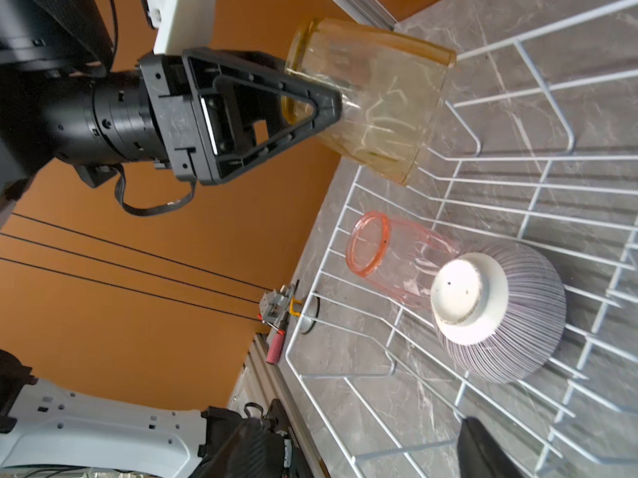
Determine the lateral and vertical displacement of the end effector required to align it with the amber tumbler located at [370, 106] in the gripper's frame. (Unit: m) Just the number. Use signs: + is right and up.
[0.005, 0.067]
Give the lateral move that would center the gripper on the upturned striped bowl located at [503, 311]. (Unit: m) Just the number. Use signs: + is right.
0.101
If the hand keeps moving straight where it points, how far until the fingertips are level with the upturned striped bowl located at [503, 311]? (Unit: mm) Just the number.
129
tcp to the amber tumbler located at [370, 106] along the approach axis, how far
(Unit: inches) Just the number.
5.8
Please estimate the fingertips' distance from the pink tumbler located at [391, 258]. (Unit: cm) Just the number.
21.9
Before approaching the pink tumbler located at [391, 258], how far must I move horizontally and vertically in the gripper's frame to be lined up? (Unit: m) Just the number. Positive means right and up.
[0.026, -0.062]
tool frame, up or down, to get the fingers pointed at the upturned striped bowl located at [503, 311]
down
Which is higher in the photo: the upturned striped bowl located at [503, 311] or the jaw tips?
the upturned striped bowl located at [503, 311]
